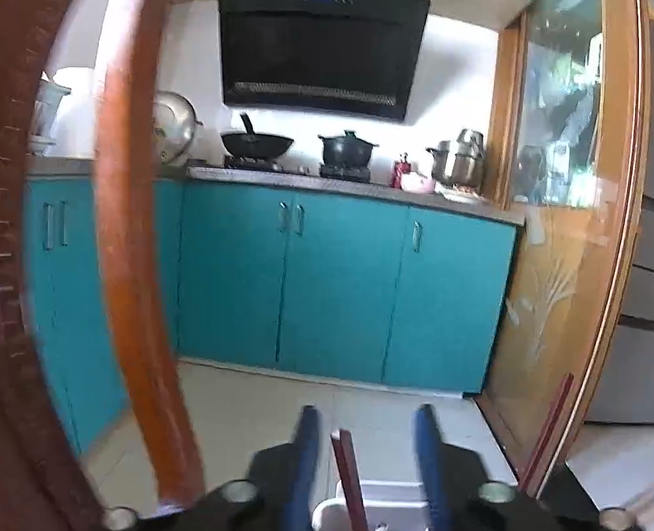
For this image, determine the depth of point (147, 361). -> Approximately 0.24 m
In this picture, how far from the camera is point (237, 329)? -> Approximately 1.55 m
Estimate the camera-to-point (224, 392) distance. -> Approximately 1.42 m
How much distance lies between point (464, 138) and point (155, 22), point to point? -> Approximately 1.73 m
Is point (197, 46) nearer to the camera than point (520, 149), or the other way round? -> Point (520, 149)
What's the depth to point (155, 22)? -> Approximately 0.23 m
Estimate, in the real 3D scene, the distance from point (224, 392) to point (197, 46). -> Approximately 1.70 m
